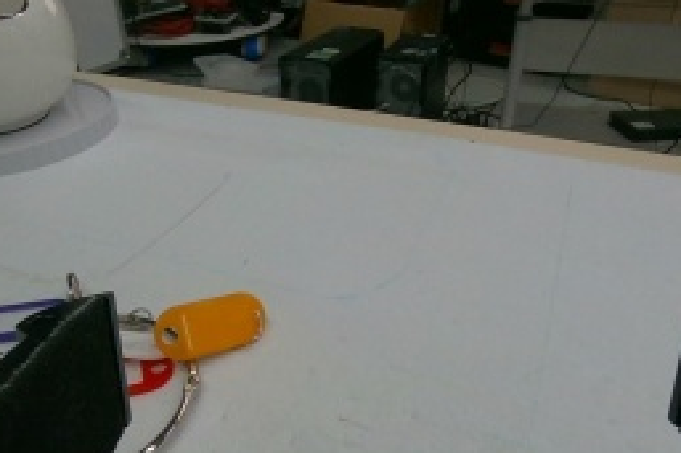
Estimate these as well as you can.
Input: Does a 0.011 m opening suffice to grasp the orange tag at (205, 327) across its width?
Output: No
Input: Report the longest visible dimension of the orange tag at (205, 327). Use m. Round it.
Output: 0.04 m
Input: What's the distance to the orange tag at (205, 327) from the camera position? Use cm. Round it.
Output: 23 cm
